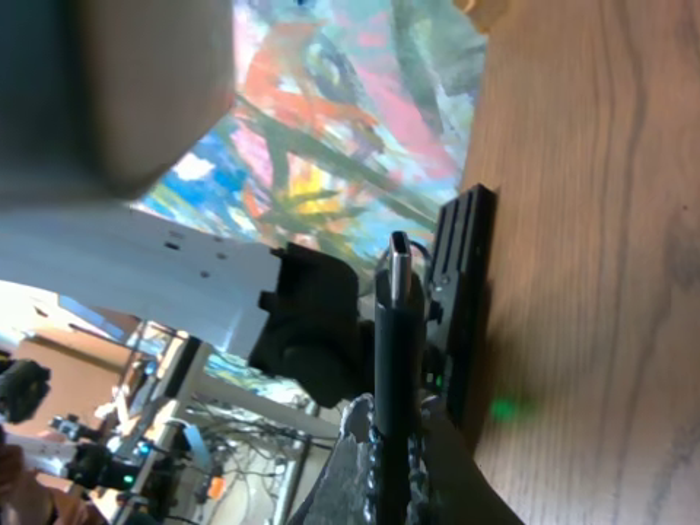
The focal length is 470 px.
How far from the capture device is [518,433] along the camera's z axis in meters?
0.303

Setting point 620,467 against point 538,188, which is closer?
point 620,467

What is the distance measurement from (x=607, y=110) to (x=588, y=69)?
0.235 feet

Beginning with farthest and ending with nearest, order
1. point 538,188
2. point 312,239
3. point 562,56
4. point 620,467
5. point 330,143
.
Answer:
point 312,239
point 330,143
point 562,56
point 538,188
point 620,467

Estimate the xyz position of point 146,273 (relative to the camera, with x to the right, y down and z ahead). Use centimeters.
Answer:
(-11.9, 0.6, 28.7)

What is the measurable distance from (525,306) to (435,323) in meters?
0.078

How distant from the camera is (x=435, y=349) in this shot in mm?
376

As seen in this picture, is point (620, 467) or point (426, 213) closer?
point (620, 467)

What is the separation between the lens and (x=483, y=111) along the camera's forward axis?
22.52 inches

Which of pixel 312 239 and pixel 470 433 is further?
pixel 312 239

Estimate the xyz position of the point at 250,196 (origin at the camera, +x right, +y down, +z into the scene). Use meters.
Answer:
(-0.267, -0.179, 1.299)

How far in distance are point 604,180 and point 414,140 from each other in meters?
0.643

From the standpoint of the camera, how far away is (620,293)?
28.2 centimetres

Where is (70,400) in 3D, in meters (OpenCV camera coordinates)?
(-1.888, 0.936, 3.327)

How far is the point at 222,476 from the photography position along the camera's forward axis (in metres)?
3.410

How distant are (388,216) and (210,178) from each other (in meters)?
0.485

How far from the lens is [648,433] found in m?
0.230

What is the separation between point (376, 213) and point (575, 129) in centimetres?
81.4

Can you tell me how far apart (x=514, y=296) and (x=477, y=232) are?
0.283 ft

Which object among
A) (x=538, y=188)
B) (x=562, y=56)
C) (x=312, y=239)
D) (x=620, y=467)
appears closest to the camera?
(x=620, y=467)

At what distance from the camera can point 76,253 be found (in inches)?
10.88

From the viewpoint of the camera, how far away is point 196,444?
132.8cm

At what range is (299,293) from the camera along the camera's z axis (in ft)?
1.041
